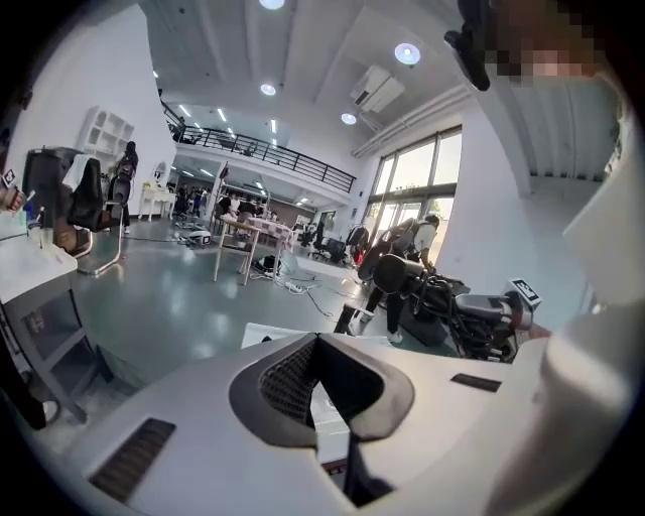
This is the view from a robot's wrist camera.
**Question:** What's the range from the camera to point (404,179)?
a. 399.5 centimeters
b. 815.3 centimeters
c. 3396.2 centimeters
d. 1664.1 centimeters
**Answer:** a

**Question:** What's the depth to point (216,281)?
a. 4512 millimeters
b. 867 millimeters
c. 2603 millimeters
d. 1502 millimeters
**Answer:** d

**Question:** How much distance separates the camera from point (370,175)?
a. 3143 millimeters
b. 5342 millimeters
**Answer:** b

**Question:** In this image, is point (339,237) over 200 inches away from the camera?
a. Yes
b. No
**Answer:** a

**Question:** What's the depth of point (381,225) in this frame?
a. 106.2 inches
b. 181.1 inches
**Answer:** b

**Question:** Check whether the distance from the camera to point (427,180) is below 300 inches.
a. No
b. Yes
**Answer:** b

